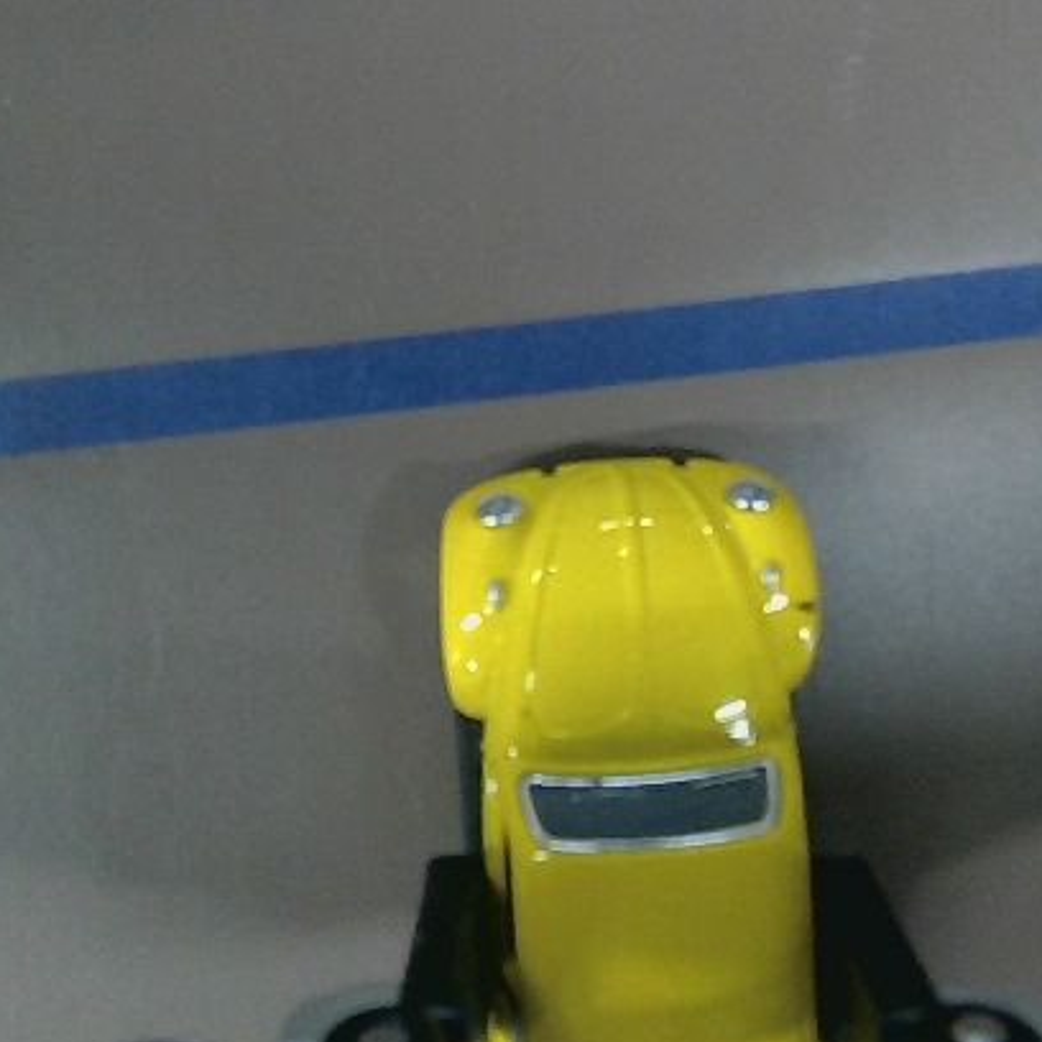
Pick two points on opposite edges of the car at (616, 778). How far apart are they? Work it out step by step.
Actual size ≈ 3.9 cm
Edges: (478, 781), (802, 776)
Size in pixels = √((802 − 478)² + (781 − 776)²) = 324 px
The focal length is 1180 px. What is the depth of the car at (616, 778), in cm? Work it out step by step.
Depth = focal length × actual size ÷ size in pixels = 1180 × 3.9 ÷ 324 = 14.2 cm
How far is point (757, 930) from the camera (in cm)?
13.3
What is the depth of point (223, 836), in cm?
17.2
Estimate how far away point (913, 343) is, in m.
0.17
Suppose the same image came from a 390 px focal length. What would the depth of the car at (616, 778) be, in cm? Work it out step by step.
Depth = focal length × actual size ÷ size in pixels = 390 × 3.9 ÷ 324 = 4.7 cm
